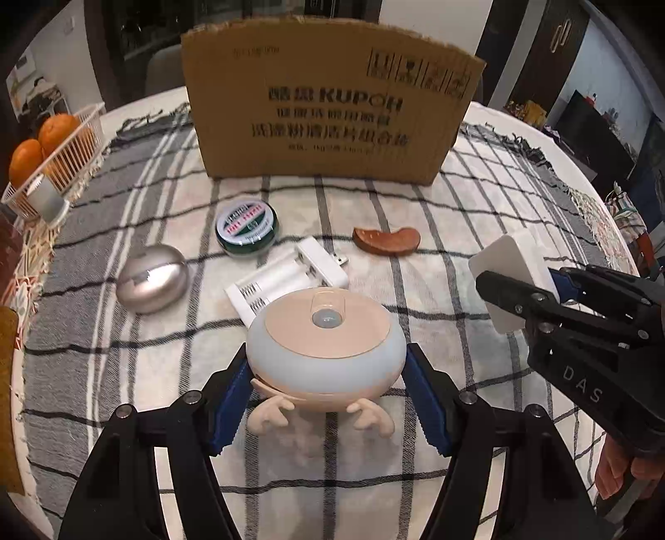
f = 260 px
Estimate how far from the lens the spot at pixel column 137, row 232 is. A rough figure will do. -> It's about 19cm away.
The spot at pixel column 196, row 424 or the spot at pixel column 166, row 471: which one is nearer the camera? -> The spot at pixel column 196, row 424 is nearer.
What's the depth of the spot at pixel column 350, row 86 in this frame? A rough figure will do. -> It's 15cm away.
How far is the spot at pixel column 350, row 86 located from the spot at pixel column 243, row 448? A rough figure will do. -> It's about 26cm.
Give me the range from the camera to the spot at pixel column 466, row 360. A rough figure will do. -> Looks like 16cm.
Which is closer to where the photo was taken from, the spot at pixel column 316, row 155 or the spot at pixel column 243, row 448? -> Going with the spot at pixel column 243, row 448.
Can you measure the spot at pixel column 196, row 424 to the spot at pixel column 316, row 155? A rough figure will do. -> Around 22cm, point to point.
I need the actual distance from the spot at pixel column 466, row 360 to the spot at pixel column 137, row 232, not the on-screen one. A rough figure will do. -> Close to 30cm.
